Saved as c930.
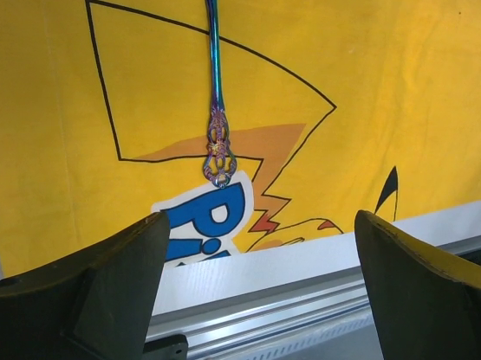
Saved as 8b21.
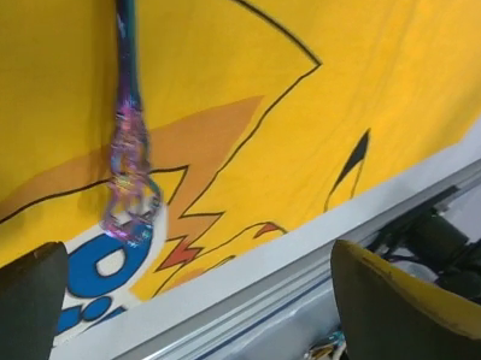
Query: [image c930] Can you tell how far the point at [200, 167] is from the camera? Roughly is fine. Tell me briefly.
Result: 0.24 meters from the camera.
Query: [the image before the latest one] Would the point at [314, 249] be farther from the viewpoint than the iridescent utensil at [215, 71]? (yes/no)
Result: Yes.
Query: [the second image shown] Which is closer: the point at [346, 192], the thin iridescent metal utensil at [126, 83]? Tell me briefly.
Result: I'd say the thin iridescent metal utensil at [126, 83].
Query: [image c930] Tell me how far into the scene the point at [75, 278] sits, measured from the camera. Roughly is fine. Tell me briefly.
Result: Close to 0.08 meters.
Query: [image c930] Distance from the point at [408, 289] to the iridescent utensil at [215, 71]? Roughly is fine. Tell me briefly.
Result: ~0.16 meters
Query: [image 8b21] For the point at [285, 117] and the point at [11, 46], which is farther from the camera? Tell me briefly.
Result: Probably the point at [285, 117].
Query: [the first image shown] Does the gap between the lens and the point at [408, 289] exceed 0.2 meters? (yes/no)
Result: No.
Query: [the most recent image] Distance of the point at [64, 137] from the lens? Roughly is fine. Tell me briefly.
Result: 0.13 meters or so.
